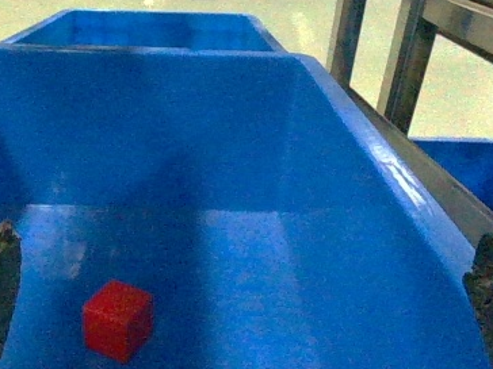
I'm wondering whether the red magnetic block is less wide than 0.8 inches. Write 1 for yes and 0 for no.

0

Depth estimate for the red magnetic block, please. Measure in inches. Reply in plain English.

I'd estimate 14.3 inches.

